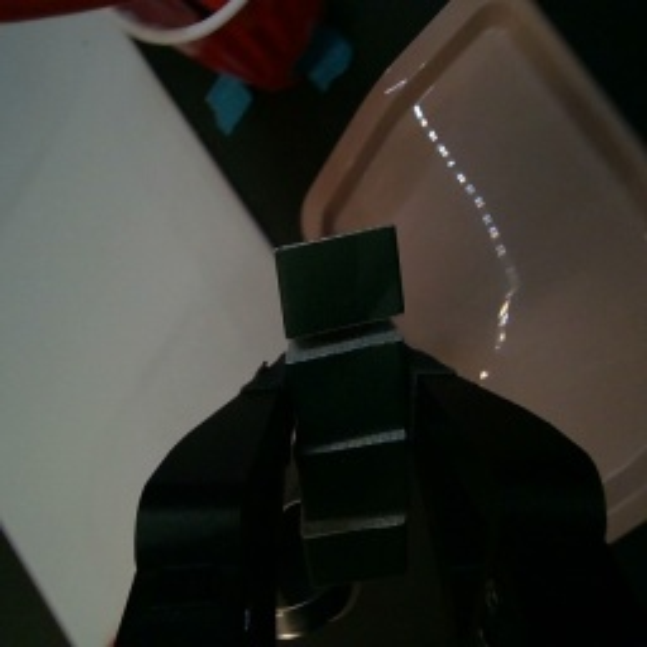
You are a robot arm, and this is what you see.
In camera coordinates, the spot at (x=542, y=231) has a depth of 21.7 cm.
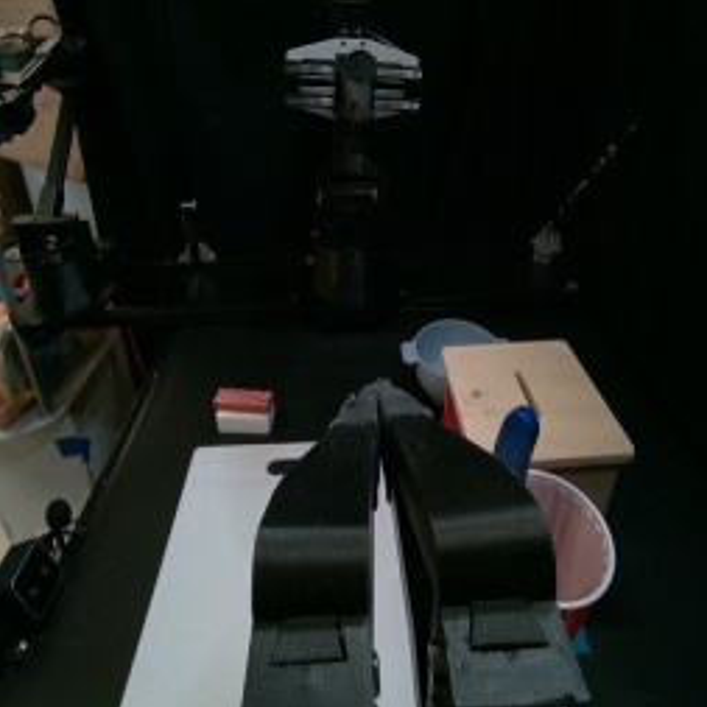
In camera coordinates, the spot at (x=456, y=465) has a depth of 9.0 cm.
